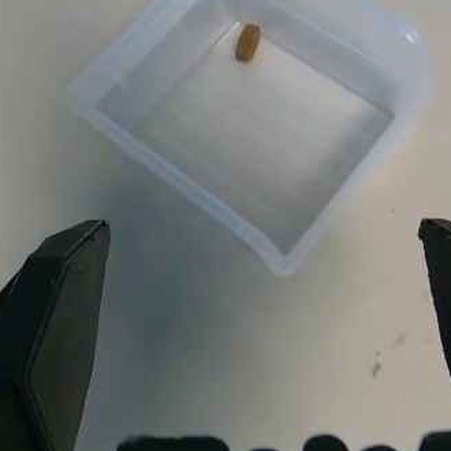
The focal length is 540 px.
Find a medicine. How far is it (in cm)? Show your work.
Position in the image: (250, 41)
Edges: (240, 61), (255, 25)
Size in pixels = sqrt((255 - 240)^2 + (61 - 25)^2) = 39 px
Real size: about 1.8 cm
Distance from the camera = focal length * real size / size in pixels = 540 * 1.8 / 39 = 24.9 cm
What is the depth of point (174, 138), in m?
0.24
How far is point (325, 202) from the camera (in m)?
0.22
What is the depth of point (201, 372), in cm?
20.0
